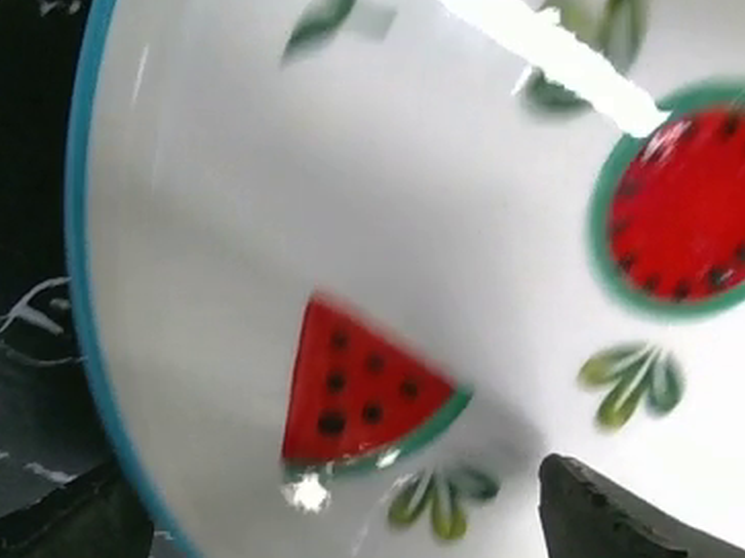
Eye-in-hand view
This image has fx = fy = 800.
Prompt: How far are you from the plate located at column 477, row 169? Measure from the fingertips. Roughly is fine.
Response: 6 cm

